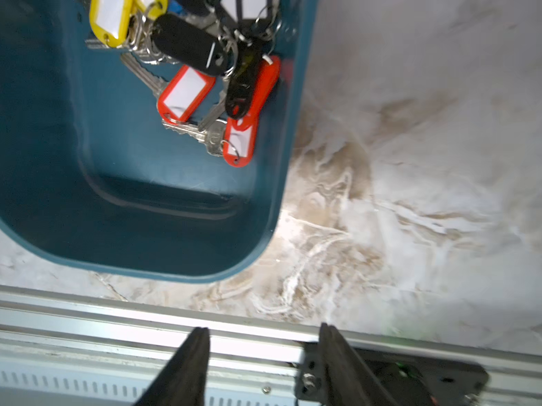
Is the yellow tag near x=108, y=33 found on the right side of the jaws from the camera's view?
no
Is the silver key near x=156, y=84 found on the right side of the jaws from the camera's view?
no
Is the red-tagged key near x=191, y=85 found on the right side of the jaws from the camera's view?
no
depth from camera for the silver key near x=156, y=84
164 mm
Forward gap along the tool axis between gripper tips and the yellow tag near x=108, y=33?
114 mm
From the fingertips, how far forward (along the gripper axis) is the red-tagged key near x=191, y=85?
116 mm
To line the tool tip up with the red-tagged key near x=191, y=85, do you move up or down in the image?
up
